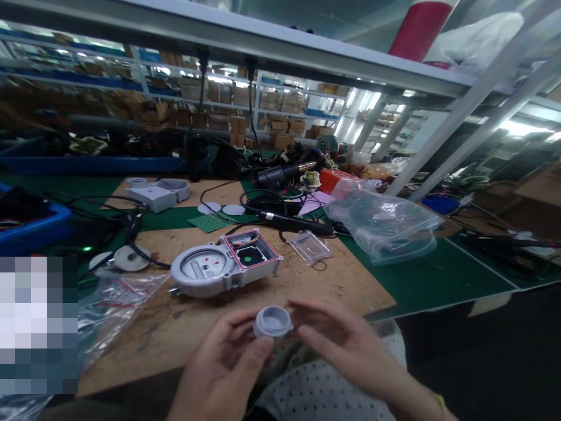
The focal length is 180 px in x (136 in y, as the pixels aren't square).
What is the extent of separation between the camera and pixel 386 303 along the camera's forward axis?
334mm

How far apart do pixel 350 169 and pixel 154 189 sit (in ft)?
2.56

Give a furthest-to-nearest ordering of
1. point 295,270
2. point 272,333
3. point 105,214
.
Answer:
point 105,214, point 295,270, point 272,333

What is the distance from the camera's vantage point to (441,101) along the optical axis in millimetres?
593

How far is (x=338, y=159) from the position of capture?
1107 millimetres

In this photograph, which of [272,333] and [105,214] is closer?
[272,333]

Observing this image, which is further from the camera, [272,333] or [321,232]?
[321,232]

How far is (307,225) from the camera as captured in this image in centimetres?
45.4

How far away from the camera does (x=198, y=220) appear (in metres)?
0.48

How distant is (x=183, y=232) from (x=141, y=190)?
0.664 ft

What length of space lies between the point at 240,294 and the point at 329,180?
62.0 centimetres

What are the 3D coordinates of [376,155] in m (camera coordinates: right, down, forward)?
(0.485, -0.362, 0.922)

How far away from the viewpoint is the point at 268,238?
1.459 feet

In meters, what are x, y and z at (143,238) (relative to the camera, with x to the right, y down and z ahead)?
(-0.305, 0.082, 0.400)

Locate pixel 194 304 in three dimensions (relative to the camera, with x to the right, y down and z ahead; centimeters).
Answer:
(-13.6, 19.9, 28.3)

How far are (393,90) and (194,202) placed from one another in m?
0.84

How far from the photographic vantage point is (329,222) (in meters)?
0.55

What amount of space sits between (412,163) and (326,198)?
30.3 cm

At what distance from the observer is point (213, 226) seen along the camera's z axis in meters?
0.46

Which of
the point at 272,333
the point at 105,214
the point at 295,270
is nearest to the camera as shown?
the point at 272,333

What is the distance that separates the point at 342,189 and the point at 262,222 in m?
0.30

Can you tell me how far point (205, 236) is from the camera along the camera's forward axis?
0.42m
